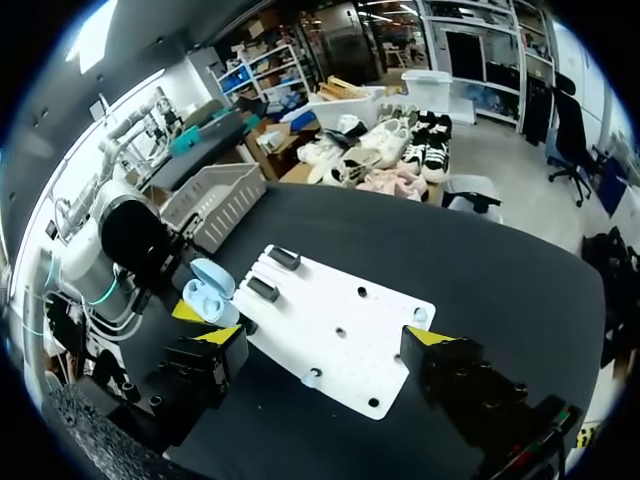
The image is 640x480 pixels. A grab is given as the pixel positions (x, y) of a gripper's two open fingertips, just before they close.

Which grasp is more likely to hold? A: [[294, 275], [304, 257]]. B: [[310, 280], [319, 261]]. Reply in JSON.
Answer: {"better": "A", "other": "misses"}

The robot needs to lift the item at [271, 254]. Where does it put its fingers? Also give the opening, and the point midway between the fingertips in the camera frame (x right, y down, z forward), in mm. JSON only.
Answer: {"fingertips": [[281, 273], [295, 252]], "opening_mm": 42, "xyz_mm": [-58, 18, 337]}

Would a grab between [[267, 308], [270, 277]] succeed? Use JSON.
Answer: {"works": true}

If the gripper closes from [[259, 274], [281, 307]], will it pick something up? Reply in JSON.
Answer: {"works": true}

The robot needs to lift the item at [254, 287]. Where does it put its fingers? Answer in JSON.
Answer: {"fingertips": [[260, 304], [274, 281]]}

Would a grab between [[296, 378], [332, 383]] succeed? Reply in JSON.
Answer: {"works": true}

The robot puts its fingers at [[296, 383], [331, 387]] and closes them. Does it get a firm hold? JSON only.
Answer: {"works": true}

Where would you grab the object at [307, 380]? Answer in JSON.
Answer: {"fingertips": [[309, 398], [319, 355]]}

